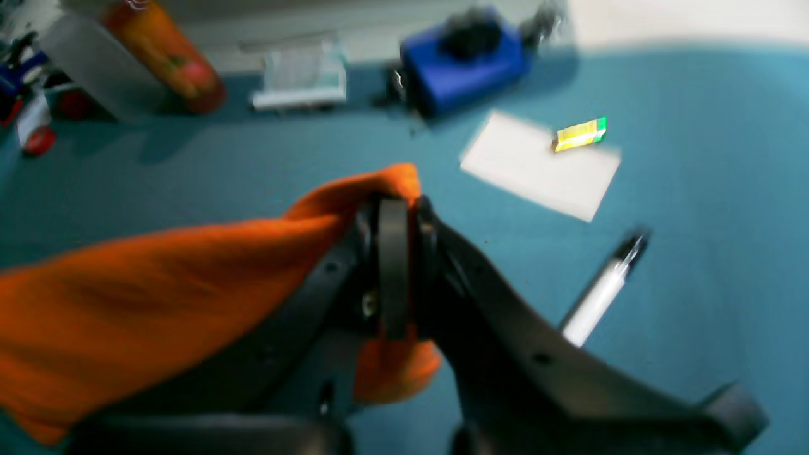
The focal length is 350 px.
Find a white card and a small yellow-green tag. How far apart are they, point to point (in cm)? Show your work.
White card: at (536, 165), depth ~ 34.7 cm
Small yellow-green tag: at (580, 133), depth ~ 34.9 cm
Offset across the image ~ 5.6 cm
Depth offset = 34.9 - 34.7 = 0.2 cm
Distance = sqrt(offset across the image**2 + depth offset**2) = sqrt(5.6**2 + 0.2**2) = 5.6 cm
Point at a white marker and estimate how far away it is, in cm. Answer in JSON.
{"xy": [597, 291], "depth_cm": 28.2}
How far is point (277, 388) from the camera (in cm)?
5.2
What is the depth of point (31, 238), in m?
0.420
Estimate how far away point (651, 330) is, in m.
0.275
